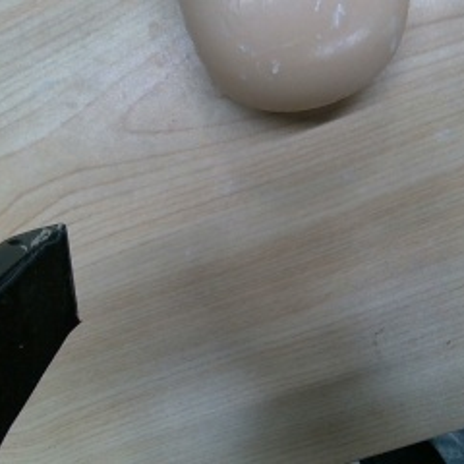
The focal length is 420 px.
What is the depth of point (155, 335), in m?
0.139
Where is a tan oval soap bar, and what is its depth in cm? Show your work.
Location: (292, 53)
Opposite edges: (200, 56), (391, 56)
Apparent span = 391 - 200 = 191 px
Real span ≈ 4.7 cm
Distance = focal length × real span / apparent span = 420 × 4.7 / 191 = 10.3 cm
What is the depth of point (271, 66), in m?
0.099
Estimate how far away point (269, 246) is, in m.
0.130
